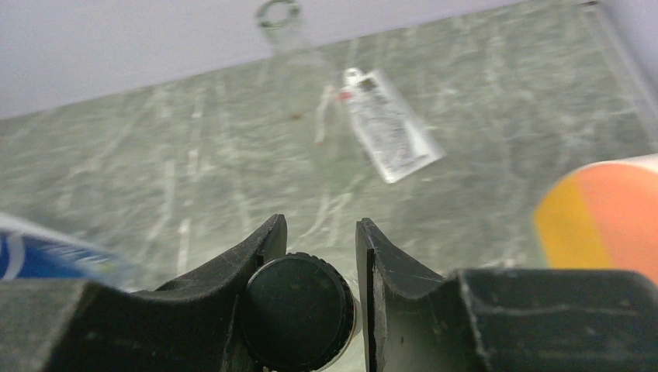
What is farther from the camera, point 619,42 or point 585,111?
point 619,42

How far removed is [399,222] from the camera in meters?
0.41

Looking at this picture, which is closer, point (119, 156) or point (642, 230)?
point (642, 230)

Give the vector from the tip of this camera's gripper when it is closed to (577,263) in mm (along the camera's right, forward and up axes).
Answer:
(178, 88, -37)

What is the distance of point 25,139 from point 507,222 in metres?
0.81

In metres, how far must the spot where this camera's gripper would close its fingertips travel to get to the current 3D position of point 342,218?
0.28

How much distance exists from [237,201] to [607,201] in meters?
0.41

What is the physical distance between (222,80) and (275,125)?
0.483 feet

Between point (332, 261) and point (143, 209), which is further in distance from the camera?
point (143, 209)

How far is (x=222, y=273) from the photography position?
0.276 ft

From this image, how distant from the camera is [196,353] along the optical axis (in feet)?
0.20

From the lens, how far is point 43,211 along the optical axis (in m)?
0.54

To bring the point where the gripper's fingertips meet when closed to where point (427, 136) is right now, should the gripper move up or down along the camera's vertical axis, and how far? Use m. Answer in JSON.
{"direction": "up", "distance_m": 0.082}

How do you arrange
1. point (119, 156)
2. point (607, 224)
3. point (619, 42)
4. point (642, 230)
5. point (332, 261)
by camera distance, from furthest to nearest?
point (119, 156), point (619, 42), point (332, 261), point (607, 224), point (642, 230)

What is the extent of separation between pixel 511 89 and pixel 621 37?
0.590 ft

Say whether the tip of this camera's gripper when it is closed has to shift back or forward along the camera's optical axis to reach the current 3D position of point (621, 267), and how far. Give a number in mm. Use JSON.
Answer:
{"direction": "forward", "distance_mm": 49}

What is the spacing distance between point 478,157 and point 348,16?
0.961ft

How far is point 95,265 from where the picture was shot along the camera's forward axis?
422 millimetres

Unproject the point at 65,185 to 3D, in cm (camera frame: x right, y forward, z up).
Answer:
(-44.5, 54.9, -0.2)

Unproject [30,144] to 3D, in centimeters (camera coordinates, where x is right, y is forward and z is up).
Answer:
(-55.7, 60.9, 7.3)

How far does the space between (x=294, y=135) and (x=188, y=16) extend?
239 mm

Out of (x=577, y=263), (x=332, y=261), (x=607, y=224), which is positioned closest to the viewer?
(x=607, y=224)

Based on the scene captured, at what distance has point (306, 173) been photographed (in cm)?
46.6

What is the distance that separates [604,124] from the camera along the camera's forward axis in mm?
409

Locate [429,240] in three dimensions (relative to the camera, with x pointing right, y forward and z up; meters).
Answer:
(0.111, 0.395, -0.066)

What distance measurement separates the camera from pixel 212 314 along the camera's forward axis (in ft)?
0.20

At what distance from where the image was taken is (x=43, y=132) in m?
0.61
